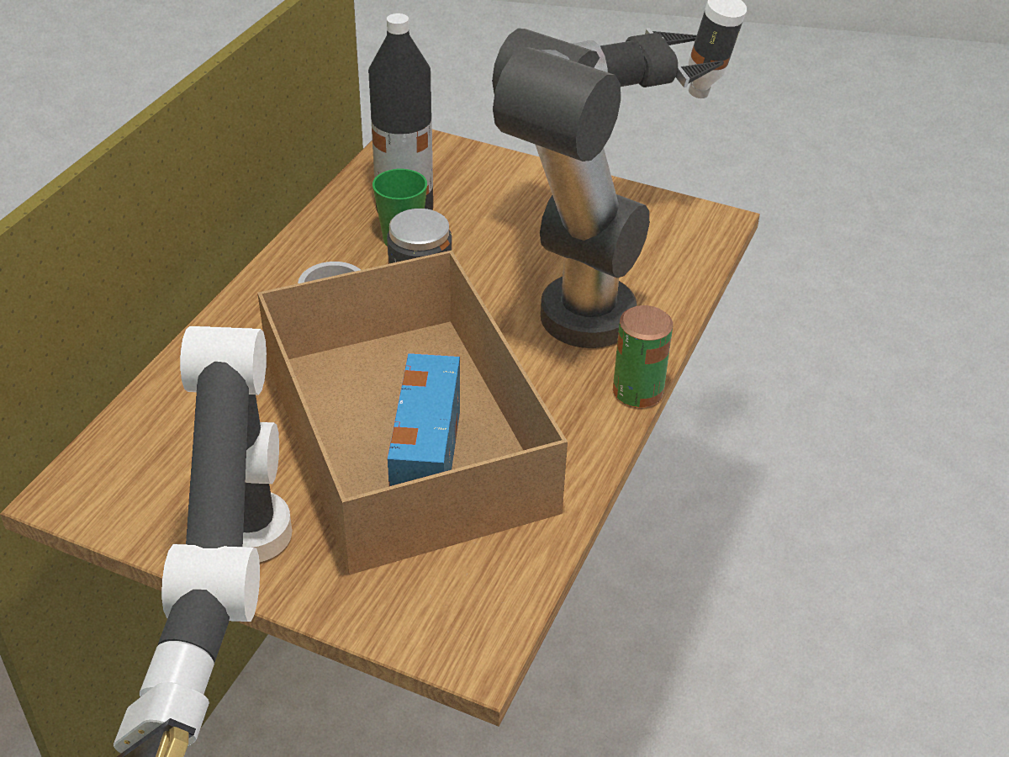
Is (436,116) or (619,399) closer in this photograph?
(619,399)

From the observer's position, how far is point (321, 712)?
235.1 cm

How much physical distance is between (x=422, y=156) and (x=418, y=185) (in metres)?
0.043

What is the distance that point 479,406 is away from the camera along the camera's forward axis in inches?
64.59

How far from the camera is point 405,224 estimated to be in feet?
5.746

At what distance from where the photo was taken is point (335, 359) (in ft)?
5.585

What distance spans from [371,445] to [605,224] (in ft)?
1.318

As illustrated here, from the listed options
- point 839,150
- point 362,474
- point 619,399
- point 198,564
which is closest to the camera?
point 198,564

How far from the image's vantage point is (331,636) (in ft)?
4.512

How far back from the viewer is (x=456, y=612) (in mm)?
1402

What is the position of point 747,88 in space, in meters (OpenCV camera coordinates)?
(0.770, -0.919, 4.075)

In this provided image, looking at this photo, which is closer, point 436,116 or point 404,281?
point 404,281

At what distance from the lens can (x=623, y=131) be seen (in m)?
3.868

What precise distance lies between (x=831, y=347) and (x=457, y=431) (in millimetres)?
1766

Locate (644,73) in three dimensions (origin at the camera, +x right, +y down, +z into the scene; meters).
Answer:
(0.189, -0.411, 1.730)

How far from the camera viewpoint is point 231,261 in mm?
1945

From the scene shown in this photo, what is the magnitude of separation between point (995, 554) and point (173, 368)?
1.792 meters
